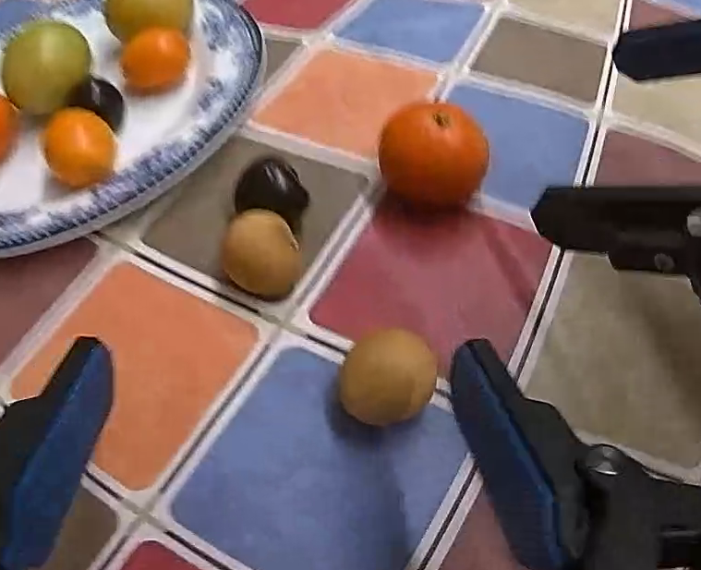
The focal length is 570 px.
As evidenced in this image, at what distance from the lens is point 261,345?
183 millimetres

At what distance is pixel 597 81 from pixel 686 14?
130mm

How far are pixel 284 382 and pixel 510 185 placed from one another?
11.6 centimetres

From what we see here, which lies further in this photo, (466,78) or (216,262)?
(466,78)

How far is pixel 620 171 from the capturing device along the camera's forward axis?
21.9 cm

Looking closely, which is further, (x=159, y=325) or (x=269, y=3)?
(x=269, y=3)

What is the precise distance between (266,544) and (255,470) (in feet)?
0.075

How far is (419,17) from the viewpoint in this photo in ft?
0.946

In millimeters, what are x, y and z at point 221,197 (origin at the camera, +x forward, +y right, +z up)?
(219, -51, 34)

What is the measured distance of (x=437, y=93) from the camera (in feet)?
0.820

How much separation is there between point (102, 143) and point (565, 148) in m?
0.195

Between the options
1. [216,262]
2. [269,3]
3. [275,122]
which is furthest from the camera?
[269,3]

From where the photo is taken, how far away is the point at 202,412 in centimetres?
17.0

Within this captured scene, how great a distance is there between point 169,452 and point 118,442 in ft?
0.057

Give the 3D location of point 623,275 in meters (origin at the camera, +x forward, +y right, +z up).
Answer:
(0.190, 0.100, 0.000)

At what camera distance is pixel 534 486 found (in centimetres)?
7.9

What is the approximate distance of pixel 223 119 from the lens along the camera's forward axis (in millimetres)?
225

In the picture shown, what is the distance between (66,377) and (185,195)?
0.138 m

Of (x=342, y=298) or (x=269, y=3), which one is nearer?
(x=342, y=298)

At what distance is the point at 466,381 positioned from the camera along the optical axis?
111 mm

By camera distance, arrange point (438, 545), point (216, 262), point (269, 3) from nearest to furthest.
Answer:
point (438, 545) < point (216, 262) < point (269, 3)

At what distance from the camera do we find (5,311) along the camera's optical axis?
0.190 meters

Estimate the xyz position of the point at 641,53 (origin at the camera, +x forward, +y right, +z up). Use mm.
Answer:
(154, 96, 69)
